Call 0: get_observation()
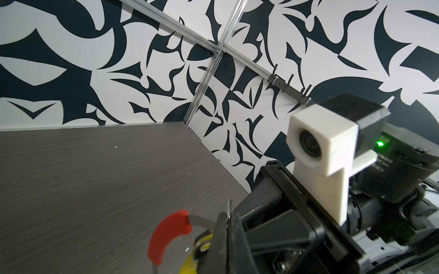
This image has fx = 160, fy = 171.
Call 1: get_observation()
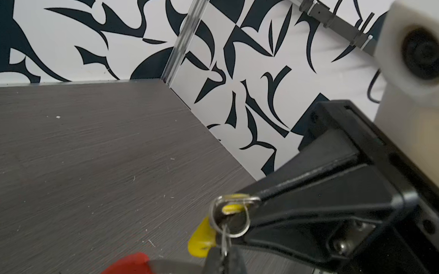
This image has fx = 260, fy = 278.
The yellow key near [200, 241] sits 129 millimetres from the camera.
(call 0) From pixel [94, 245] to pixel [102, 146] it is 291 millimetres.
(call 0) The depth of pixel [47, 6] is 377 millimetres.
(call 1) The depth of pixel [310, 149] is 133 millimetres.
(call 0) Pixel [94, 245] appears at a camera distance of 347 millimetres.
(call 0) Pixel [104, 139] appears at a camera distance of 565 millimetres.
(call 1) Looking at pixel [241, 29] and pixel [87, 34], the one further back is pixel [241, 29].
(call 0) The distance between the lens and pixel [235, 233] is 75 millimetres.
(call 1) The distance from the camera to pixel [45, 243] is 386 millimetres.
